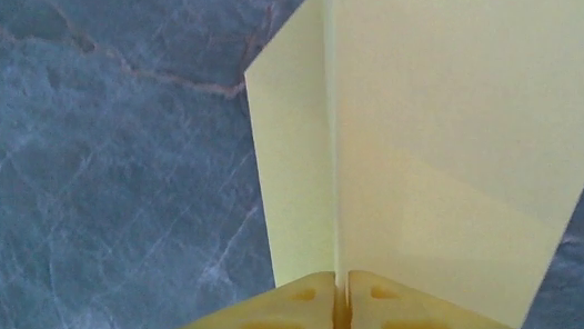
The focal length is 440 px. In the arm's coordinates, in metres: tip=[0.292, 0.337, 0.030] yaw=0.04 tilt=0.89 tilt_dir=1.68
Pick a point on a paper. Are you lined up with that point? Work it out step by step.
Paper: at (475, 27)
Spot straight below the gripper: (349, 296)
Offset right in the image: about 0.037 m
Offset up in the image: about 0.073 m
Image right, in the arm's axes = (cos(yaw), sin(yaw)) = (cos(0.04), sin(0.04)) = (0.999, 0.040)
Image up, in the arm's axes = (-sin(yaw), cos(yaw)) = (-0.040, 0.999)
Move = offset right * image right + offset up * image up = 0.037 * (0.999, 0.040) + 0.073 * (-0.040, 0.999) = (0.034, 0.074) m
Target = tip + move = (0.292, 0.337) + (0.034, 0.074) = (0.326, 0.411) m
Distance to move = sqrt(0.034^2 + 0.074^2) = 0.081 m
Lined up (within 0.02 m)? 0.081 >= 0.02, so no
